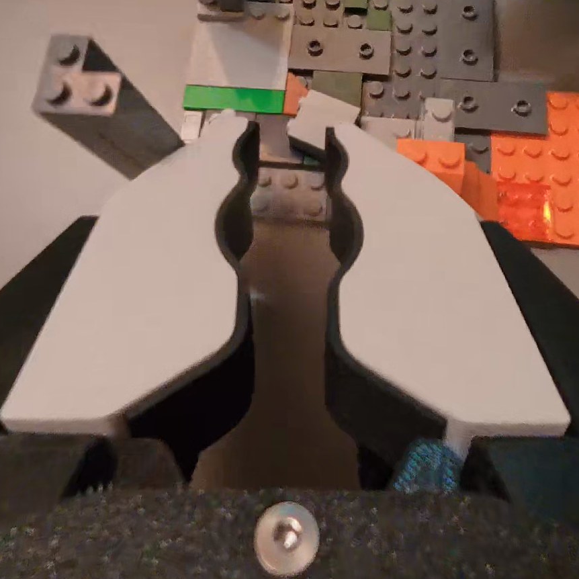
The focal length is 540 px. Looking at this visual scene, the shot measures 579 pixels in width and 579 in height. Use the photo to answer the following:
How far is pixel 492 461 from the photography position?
6.5 centimetres

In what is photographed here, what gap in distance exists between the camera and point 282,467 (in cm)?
15.8

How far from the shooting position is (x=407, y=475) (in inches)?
2.50

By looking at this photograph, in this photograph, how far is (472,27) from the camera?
162 millimetres

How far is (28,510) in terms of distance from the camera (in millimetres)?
61

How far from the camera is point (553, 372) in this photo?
0.073 meters

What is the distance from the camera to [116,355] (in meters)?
0.074

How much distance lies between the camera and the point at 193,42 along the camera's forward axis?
0.547ft
